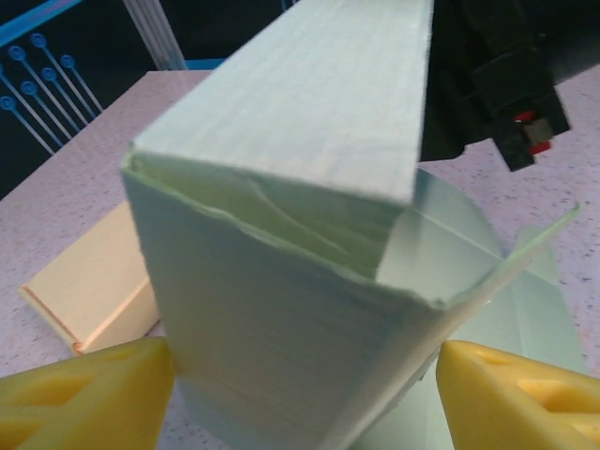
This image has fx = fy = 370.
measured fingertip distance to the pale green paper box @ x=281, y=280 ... 0.046 m
